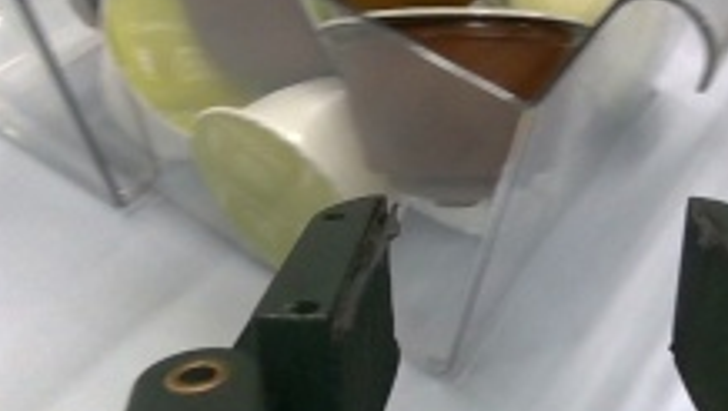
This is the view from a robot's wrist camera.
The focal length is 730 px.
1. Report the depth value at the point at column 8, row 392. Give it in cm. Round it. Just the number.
18
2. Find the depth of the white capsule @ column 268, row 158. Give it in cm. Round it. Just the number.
16
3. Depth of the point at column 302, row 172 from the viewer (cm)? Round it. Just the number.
15
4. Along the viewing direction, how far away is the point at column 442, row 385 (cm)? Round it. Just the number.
18
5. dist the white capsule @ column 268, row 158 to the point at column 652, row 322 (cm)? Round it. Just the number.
11
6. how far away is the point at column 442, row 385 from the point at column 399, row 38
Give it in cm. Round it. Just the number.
10
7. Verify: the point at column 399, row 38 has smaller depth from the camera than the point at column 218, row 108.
yes
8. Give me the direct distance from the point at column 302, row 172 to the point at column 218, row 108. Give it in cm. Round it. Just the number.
2
